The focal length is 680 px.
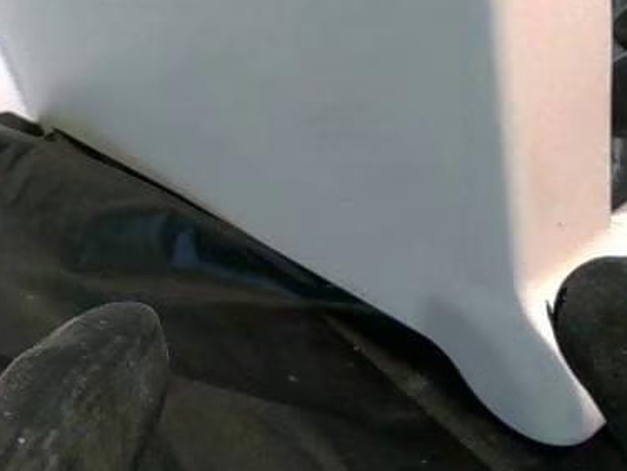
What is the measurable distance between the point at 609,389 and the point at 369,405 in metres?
0.148

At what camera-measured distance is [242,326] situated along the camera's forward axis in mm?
280

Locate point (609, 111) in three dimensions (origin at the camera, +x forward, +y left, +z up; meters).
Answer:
(0.155, -0.068, 0.029)

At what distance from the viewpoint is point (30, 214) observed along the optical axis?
15.37 inches

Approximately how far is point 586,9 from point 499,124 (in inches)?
1.14

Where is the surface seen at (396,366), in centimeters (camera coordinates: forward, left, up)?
(24.3, -3.0, -4.7)

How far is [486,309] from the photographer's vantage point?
0.614 ft

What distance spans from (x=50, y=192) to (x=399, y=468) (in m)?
0.286

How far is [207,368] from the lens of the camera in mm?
264

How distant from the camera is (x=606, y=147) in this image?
161mm

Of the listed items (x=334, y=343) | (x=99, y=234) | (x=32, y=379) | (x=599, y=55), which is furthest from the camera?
(x=99, y=234)

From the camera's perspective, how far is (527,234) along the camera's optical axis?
16.4 cm

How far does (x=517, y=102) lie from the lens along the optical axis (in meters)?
0.144

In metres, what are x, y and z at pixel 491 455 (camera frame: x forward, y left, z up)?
(0.207, -0.054, -0.067)

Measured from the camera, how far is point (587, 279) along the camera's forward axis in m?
0.095

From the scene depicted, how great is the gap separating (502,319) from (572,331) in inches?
3.44

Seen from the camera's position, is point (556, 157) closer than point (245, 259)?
Yes

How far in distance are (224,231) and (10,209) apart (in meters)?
0.158

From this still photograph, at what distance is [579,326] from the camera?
3.80 inches

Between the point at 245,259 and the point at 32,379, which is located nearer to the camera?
the point at 32,379

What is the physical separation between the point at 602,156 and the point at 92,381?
13.3cm

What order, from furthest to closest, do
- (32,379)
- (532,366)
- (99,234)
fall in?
1. (99,234)
2. (532,366)
3. (32,379)

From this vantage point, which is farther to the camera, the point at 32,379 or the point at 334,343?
the point at 334,343
